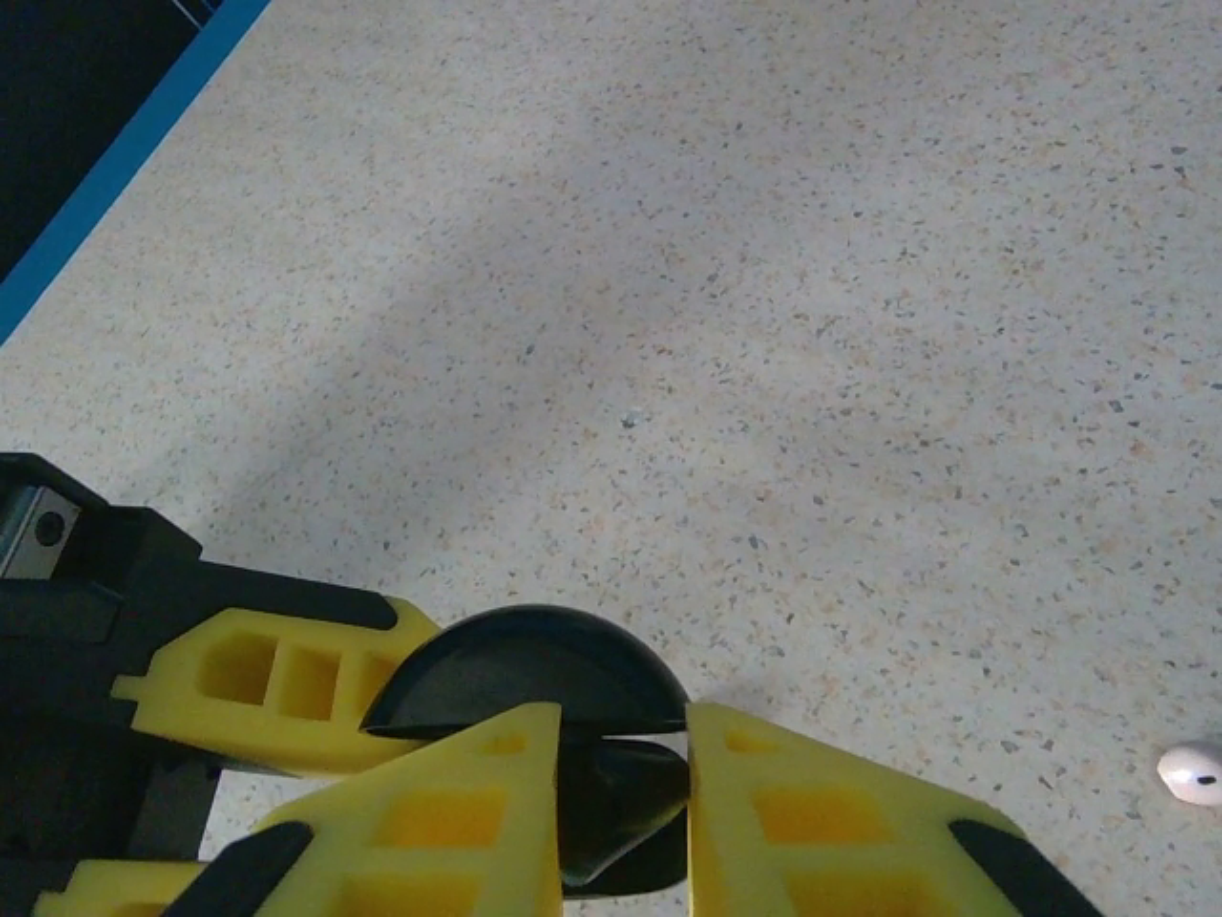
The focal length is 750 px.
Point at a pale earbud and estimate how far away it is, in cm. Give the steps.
Position in the image: (1188, 767)
Edge pixels: (1188, 742), (1188, 803)
Span in the image = 803 - 742 = 61 px
Real span ~ 1.5 cm
Depth = focal length * real span / span in the image = 750 * 1.5 / 61 = 18.4 cm
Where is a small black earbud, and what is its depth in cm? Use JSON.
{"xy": [621, 803], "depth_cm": 8.6}
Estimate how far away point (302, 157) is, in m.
0.463
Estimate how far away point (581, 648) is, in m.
0.101
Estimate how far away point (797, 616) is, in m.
0.247
